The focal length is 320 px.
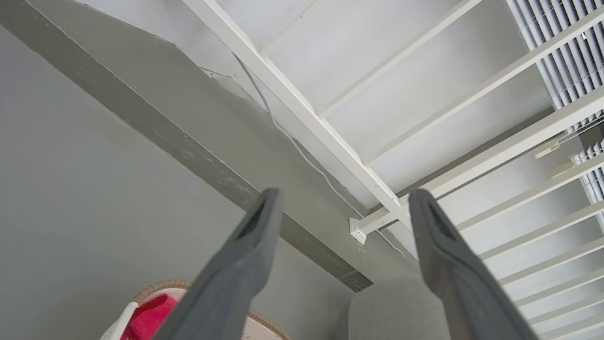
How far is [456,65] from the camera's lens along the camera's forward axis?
91.1 cm

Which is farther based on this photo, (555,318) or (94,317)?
(555,318)

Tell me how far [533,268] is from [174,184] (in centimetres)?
118.3

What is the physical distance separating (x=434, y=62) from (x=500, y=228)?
2.069 feet

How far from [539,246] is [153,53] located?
1.313 meters

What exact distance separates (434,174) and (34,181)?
1.102m

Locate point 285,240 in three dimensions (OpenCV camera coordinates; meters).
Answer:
(-0.044, 0.185, 0.841)

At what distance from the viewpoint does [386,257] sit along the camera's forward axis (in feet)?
3.628

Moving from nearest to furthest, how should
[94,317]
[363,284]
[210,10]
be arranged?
[94,317]
[210,10]
[363,284]

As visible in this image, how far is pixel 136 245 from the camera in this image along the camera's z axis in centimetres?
55.7

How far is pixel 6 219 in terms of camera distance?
0.443 m

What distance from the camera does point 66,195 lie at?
1.700ft

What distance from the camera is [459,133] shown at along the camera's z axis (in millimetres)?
1045

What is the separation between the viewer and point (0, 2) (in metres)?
0.561

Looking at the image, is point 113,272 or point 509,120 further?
point 509,120

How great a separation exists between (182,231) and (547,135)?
0.898m

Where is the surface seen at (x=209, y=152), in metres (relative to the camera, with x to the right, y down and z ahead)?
(-0.199, -0.039, 0.712)

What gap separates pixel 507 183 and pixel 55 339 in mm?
1239

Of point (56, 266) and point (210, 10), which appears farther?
point (210, 10)

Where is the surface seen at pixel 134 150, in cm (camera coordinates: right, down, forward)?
(-33.0, -3.8, 65.7)

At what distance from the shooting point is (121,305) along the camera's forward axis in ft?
1.603

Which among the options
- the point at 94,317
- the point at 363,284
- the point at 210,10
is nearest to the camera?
the point at 94,317

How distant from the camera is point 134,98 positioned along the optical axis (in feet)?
2.128
